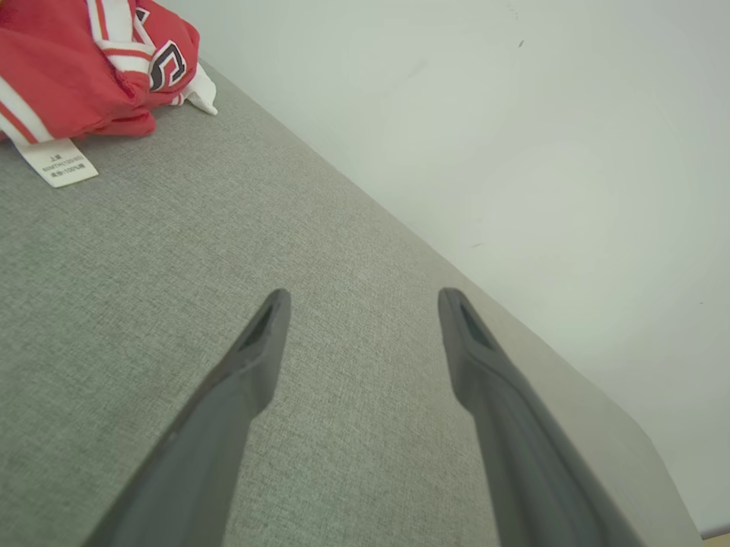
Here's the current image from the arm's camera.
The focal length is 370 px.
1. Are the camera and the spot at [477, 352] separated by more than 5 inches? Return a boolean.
false
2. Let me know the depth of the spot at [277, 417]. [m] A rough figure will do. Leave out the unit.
0.18
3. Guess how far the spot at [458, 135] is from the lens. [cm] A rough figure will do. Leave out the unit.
57
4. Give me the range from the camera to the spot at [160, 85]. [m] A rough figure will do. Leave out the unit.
0.23
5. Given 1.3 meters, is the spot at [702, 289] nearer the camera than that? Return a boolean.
true
